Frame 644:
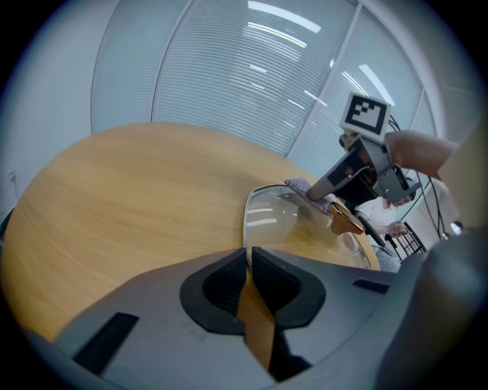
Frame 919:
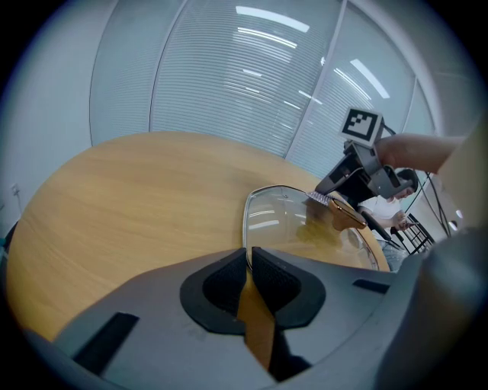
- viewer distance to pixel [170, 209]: 13.6 centimeters
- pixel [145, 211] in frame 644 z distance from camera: 10.7 centimeters
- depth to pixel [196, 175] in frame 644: 19.9 centimeters
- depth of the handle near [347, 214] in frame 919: 12.6 centimeters
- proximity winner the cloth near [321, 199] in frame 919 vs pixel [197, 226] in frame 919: pixel [197, 226] in frame 919
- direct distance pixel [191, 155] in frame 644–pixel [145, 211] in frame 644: 18.4 centimeters
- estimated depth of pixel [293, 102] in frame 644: 55.4 centimeters
